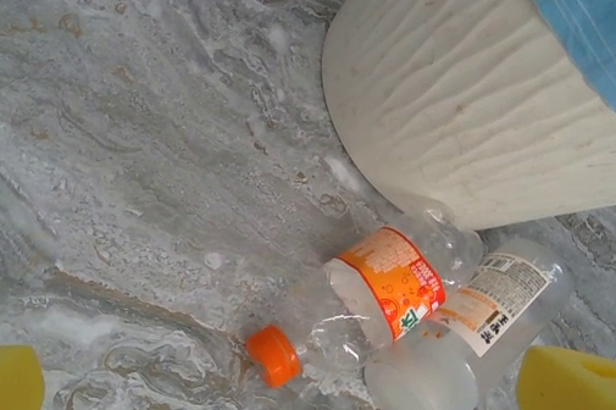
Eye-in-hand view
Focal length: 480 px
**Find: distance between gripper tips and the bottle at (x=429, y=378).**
From the fingertips, the distance to the bottle at (x=429, y=378) comes to 202mm.

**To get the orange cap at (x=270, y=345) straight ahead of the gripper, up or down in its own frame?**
In the tool frame, pointing straight at the orange cap at (x=270, y=345) requires the gripper to move down.

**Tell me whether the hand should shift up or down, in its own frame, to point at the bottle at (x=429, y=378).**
In the gripper's own frame, the vertical direction toward the bottle at (x=429, y=378) is down.

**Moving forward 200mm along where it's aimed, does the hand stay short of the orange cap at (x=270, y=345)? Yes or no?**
no

